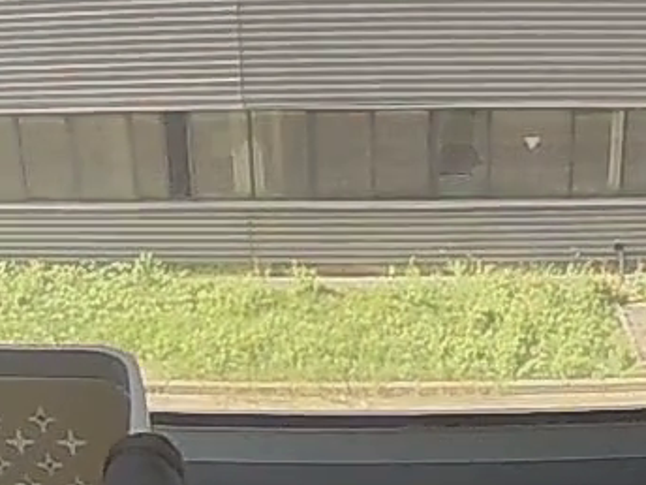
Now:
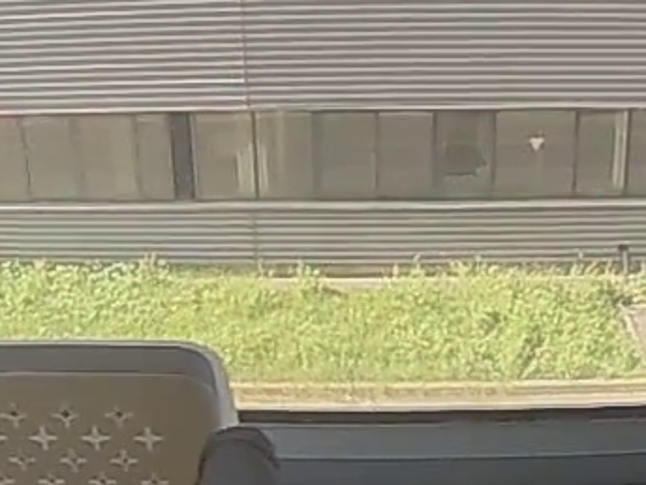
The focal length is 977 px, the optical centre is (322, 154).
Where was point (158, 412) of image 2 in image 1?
[79, 416]
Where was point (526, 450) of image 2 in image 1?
[477, 455]
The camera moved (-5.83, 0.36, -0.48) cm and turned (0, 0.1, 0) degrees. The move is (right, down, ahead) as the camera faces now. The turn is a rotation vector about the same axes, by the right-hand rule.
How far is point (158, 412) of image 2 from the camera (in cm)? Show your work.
Match in image 1: (79, 416)
Lens distortion: too large to triangulate
Estimated depth ≈ 69.6 cm
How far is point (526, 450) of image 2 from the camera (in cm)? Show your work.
Match in image 1: (477, 455)
Lens distortion: too large to triangulate
Estimated depth ≈ 104.2 cm
